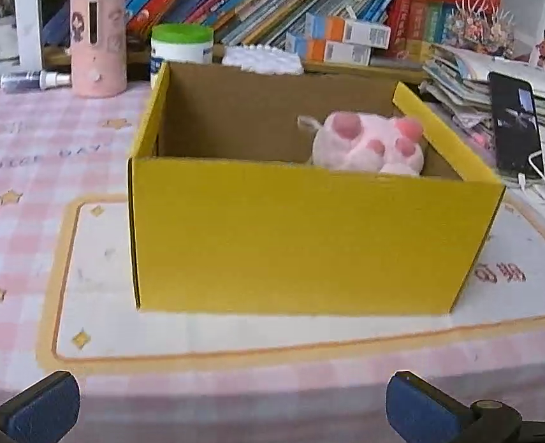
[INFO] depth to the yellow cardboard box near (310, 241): 30 centimetres
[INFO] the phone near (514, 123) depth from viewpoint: 61 centimetres
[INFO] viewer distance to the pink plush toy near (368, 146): 33 centimetres
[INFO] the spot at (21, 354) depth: 27 centimetres
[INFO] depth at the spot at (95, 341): 29 centimetres
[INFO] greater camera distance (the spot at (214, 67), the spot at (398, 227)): the spot at (214, 67)
